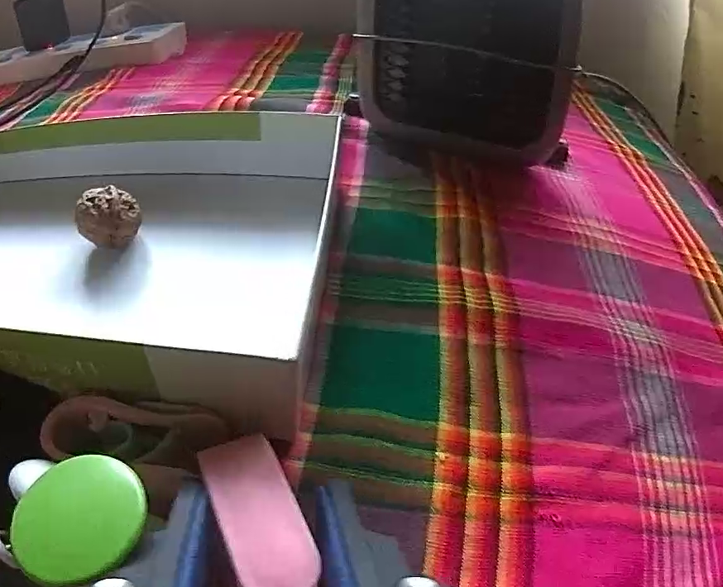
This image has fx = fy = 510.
So how far away from us is the point at (5, 542) in this picture? Tell me briefly.
Answer: Around 96 mm.
What's the camera's distance to the point at (386, 45)? Answer in a sentence.
Answer: The point at (386, 45) sits about 248 mm away.
Estimate the camera's range to the point at (615, 56). Answer in a sentence.
Answer: Its depth is about 520 mm.
Estimate the distance that separates the point at (615, 56) and the point at (536, 153). Answer in a sentence.
Answer: I get 405 mm.
Do you think the point at (476, 523) or the point at (396, 227) is closer to the camera? Tell me briefly.
Answer: The point at (476, 523), it seems.
How far does the point at (386, 45) sit from the point at (5, 542)? Tell me briefly.
Answer: Around 269 mm, point to point.
